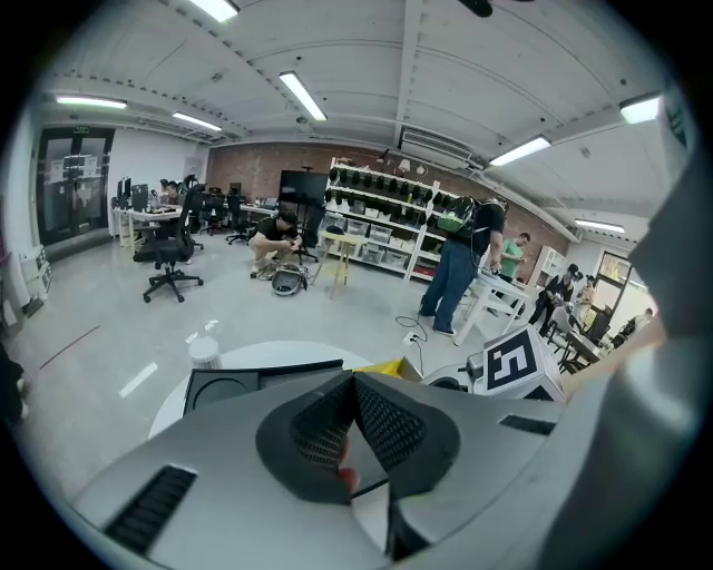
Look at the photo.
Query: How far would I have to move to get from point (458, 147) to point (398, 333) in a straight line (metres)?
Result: 3.25 meters
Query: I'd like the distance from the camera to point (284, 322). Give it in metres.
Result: 1.44 meters
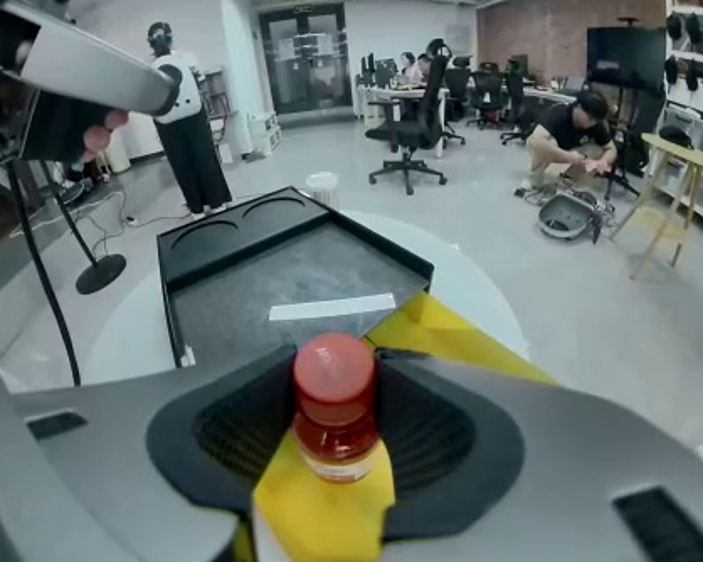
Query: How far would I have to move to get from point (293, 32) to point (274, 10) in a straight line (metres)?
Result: 0.60 meters
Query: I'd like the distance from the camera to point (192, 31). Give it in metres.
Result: 1.81 meters
